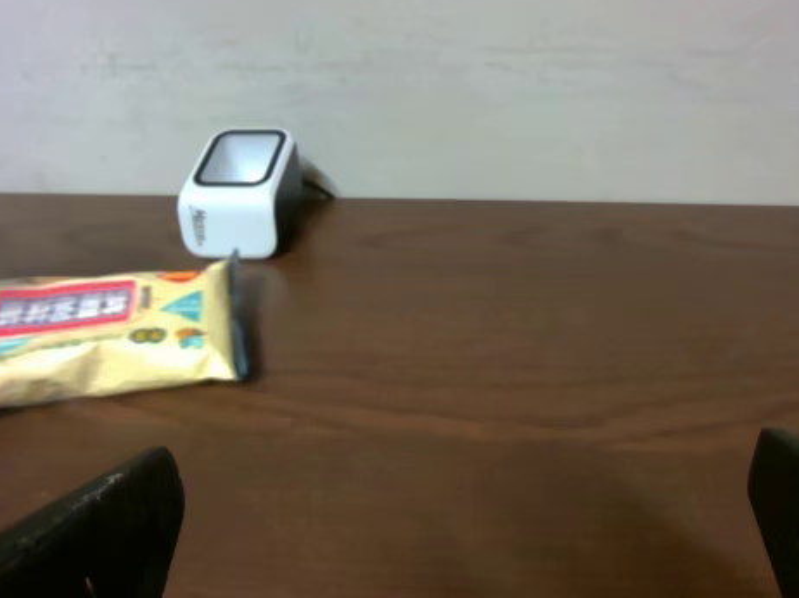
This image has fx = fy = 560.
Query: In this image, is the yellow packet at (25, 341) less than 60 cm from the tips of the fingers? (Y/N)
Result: Y
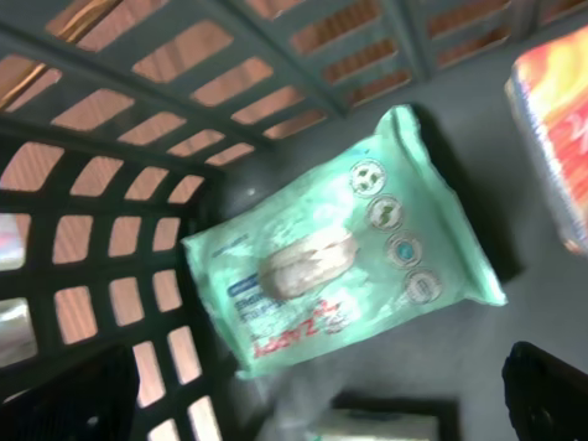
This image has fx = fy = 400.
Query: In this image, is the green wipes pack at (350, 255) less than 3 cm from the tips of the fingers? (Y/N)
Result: N
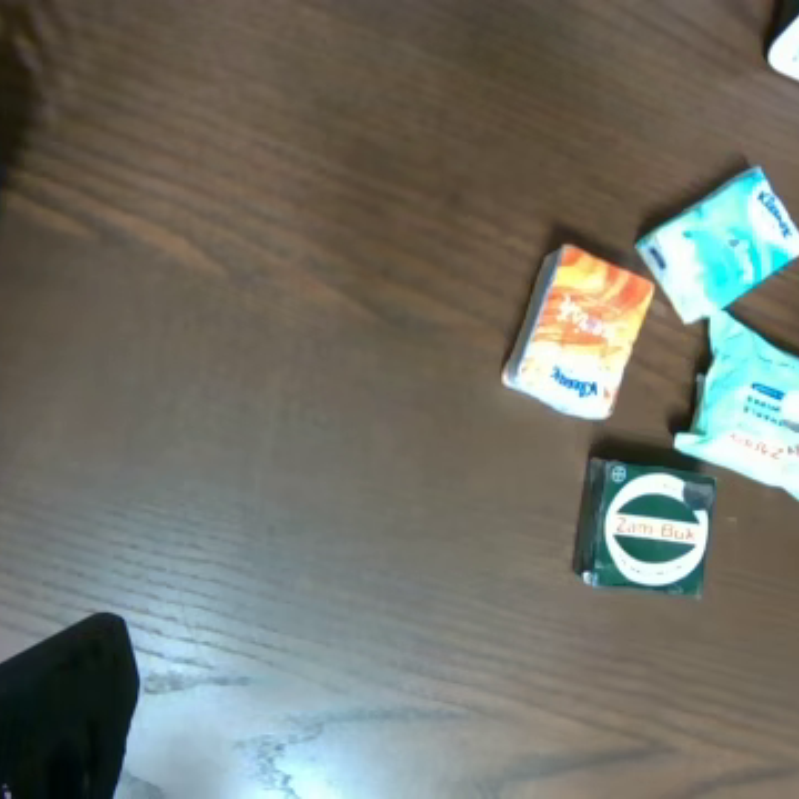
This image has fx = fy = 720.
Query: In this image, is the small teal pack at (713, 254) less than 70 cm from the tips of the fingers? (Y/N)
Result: Y
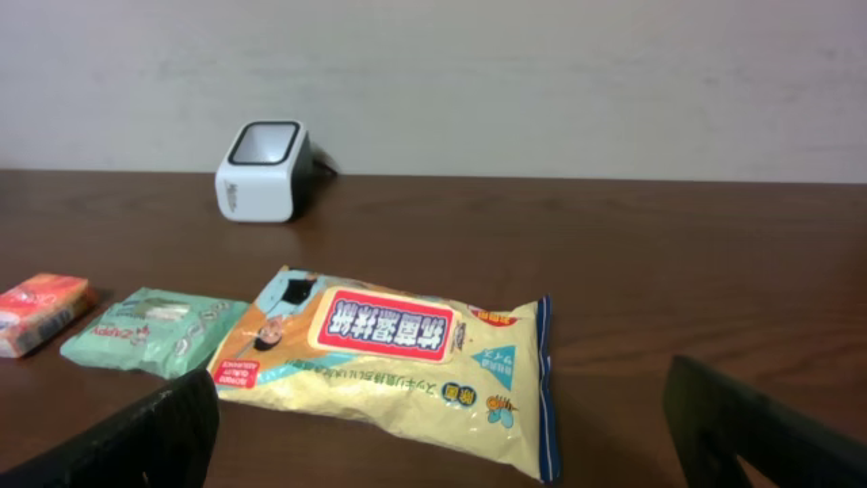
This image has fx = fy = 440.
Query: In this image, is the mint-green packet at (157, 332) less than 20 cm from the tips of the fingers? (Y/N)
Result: N
